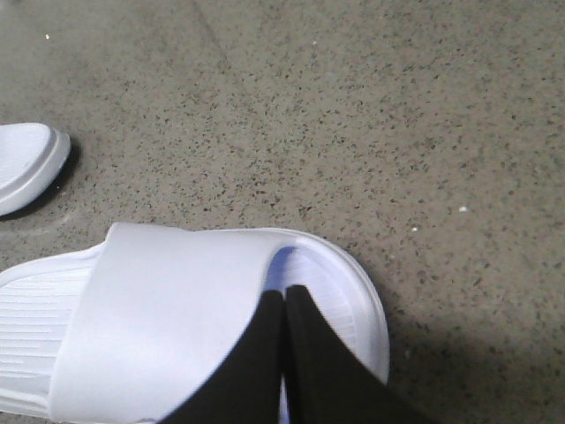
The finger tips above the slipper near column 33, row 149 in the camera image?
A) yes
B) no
B)
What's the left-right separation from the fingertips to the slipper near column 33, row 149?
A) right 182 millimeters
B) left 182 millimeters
B)
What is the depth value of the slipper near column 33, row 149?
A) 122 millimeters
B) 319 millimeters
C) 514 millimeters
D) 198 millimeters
B)
